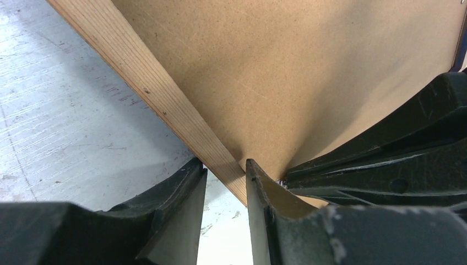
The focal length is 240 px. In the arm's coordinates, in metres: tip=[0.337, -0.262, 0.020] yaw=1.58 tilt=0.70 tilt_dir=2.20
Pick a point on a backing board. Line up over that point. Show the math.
Backing board: at (286, 72)
Going straight down, the gripper lands at: (224, 162)
Offset right in the image ≈ 0.045 m
Offset up in the image ≈ 0.050 m
Image right, in the arm's axes = (cos(yaw), sin(yaw)) = (cos(1.58), sin(1.58)) = (-0.009, 1.000)
Image up, in the arm's axes = (-sin(yaw), cos(yaw)) = (-1.000, -0.009)
Move = offset right * image right + offset up * image up = 0.045 * (-0.009, 1.000) + 0.050 * (-1.000, -0.009) = (-0.050, 0.045) m
Target = tip + move = (0.337, -0.262) + (-0.050, 0.045) = (0.287, -0.217) m
Distance to move = sqrt((-0.050)^2 + 0.045^2) = 0.067 m
Lined up already (within 0.02 m)? 0.067 >= 0.02, so no
